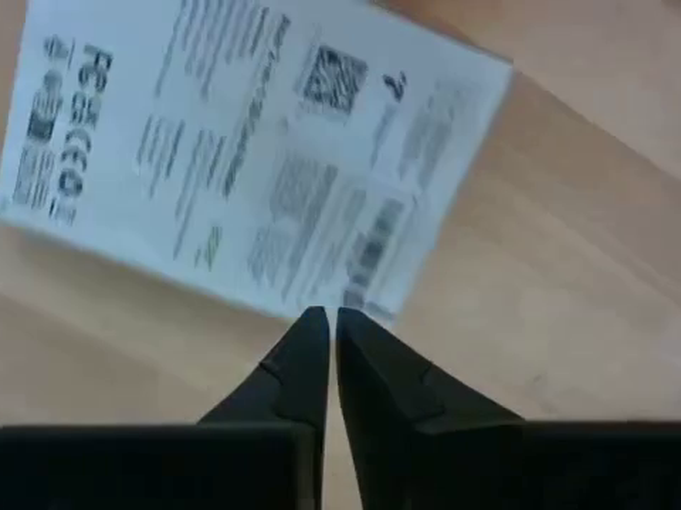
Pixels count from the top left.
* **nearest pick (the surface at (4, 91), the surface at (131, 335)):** The surface at (4, 91).
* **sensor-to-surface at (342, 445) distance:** 6.5 in.
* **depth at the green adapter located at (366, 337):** Can't see any green adapter.
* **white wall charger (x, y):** No white wall charger in view.
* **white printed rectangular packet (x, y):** (248, 157)
